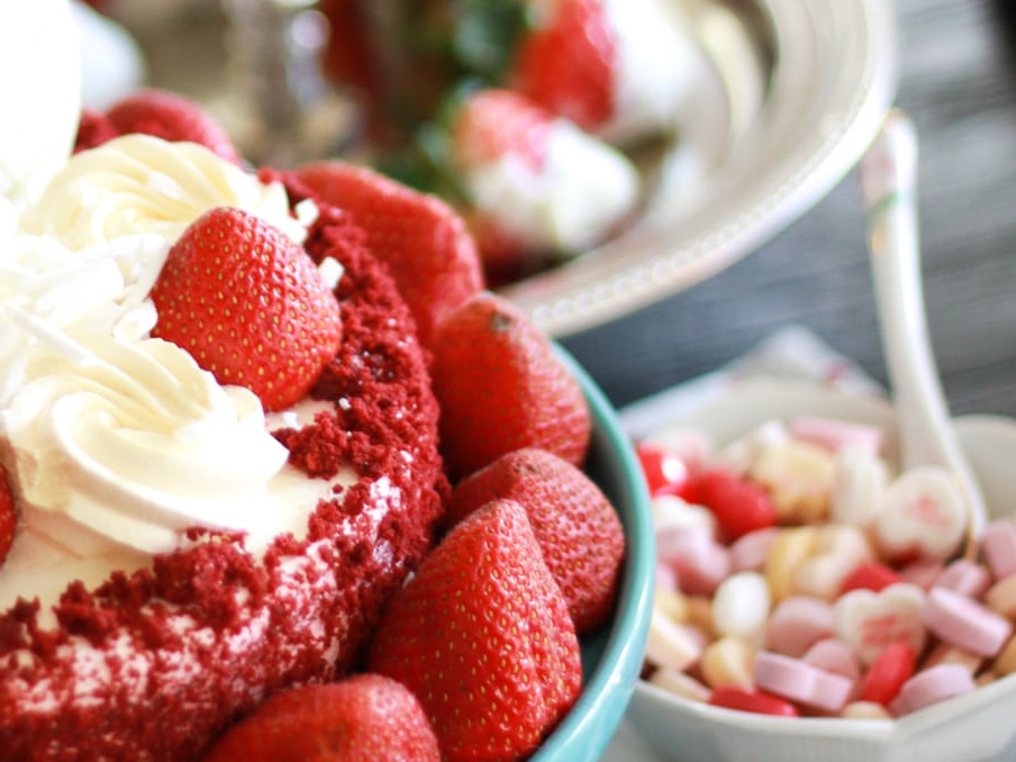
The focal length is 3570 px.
Q1. The white spoon — depth? Tell me briefly.
A1. Depth: 69.5 centimeters.

Q2. The red strawberry at [483, 645] — depth? Tell me briefly.
A2. Depth: 57.3 centimeters.

Q3. The spot at [291, 70] — depth? Tell me briefly.
A3. Depth: 89.6 centimeters.

Q4. The spot at [245, 685] — depth? Tell me briefly.
A4. Depth: 56.8 centimeters.

Q5. The spot at [359, 65] — depth? Tell me briefly.
A5. Depth: 93.0 centimeters.

Q6. The spot at [674, 93] — depth? Tell me briefly.
A6. Depth: 88.3 centimeters.

Q7. Please determine how far apart the red strawberry at [483, 645] and the white spoon at [908, 314] are. Tell me briefly.
A7. Approximately 15.7 centimeters.

